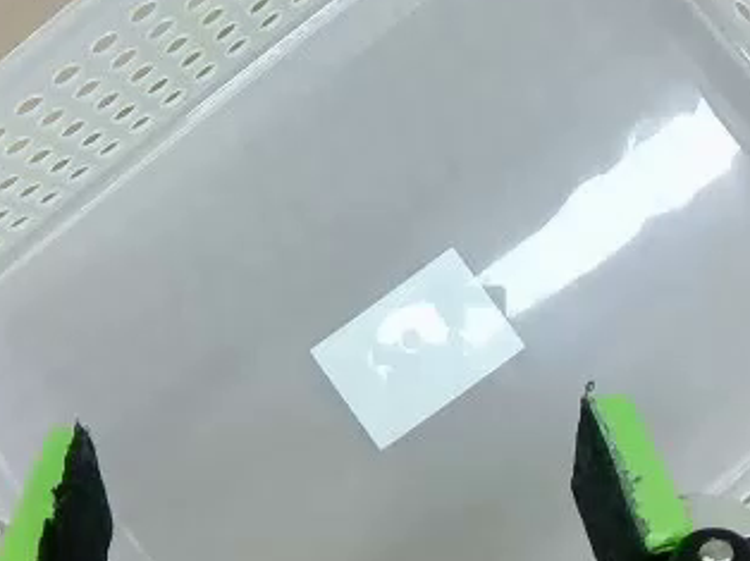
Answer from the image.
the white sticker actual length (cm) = 5.1
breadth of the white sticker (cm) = 3.5
